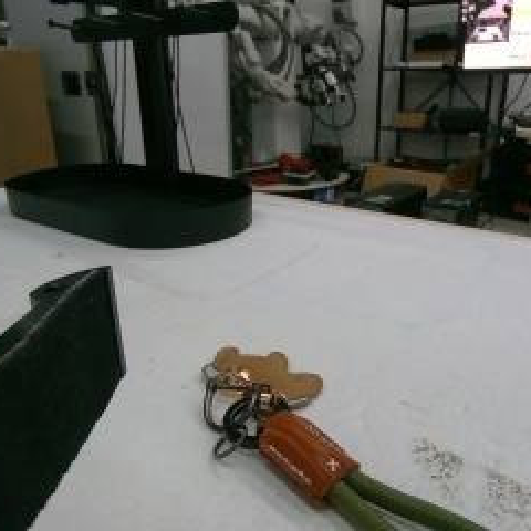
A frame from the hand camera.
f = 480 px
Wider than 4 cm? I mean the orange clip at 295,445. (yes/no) No
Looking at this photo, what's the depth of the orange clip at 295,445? 16.8 cm
